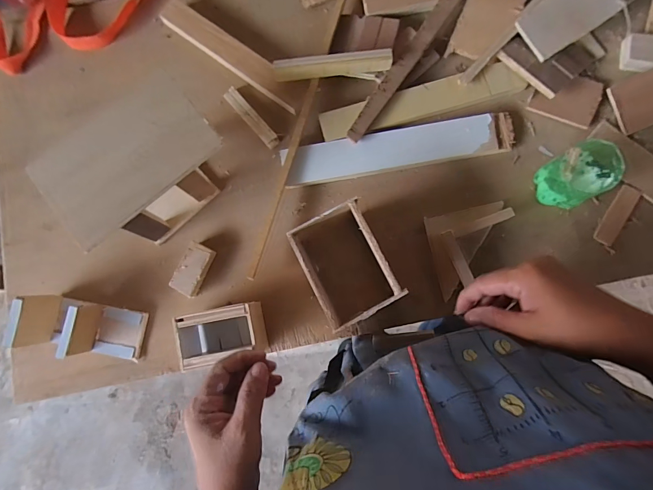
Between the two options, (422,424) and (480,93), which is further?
(480,93)

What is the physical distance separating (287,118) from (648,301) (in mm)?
1287

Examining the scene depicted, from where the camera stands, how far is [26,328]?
0.402m

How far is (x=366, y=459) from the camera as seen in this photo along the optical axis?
0.768 ft

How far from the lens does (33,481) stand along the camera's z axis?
1.171 m

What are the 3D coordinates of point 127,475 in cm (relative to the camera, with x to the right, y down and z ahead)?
(-64.4, 74.4, 115.6)

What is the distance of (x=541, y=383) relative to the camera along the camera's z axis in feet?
0.759

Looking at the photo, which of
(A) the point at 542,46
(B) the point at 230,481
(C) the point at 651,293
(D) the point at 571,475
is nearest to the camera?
(D) the point at 571,475

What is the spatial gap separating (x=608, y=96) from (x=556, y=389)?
38.3cm

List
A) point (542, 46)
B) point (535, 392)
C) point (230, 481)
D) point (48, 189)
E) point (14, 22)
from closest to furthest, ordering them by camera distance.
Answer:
1. point (535, 392)
2. point (230, 481)
3. point (48, 189)
4. point (542, 46)
5. point (14, 22)

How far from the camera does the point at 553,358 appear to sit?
0.258 meters

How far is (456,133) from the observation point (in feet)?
1.415

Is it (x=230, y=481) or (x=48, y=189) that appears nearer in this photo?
(x=230, y=481)

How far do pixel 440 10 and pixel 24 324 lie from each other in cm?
61.1

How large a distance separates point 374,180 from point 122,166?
28.2cm

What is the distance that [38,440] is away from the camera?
3.921 ft

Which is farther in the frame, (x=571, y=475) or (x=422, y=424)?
(x=422, y=424)

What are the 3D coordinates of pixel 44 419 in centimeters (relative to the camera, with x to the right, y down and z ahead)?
(-94.7, 58.5, 120.0)

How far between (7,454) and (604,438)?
169.2cm

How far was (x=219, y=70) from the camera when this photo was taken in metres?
0.477

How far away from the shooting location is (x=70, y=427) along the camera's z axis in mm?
1209

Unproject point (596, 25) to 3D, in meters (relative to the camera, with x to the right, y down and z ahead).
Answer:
(0.323, -0.263, 0.428)

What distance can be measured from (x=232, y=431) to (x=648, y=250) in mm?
480
